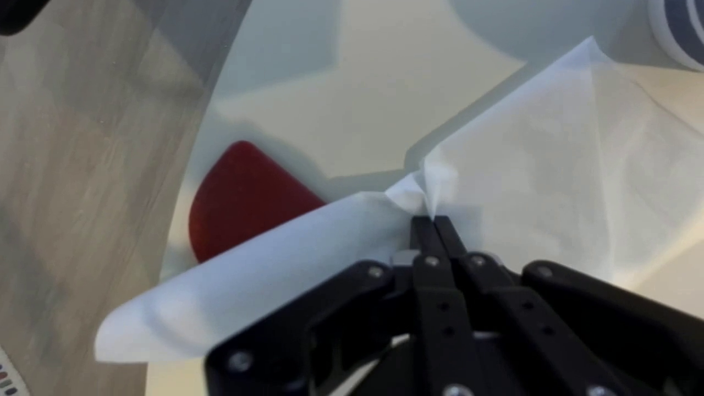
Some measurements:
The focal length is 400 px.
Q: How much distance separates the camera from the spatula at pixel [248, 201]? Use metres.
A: Around 0.170 m.
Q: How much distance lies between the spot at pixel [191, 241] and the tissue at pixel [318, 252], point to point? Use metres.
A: Around 0.056 m.
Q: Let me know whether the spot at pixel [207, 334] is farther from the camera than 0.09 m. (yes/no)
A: Yes.
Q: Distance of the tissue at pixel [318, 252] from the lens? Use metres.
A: Around 0.166 m.
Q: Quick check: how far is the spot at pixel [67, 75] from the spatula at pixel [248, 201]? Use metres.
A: Around 1.069 m.
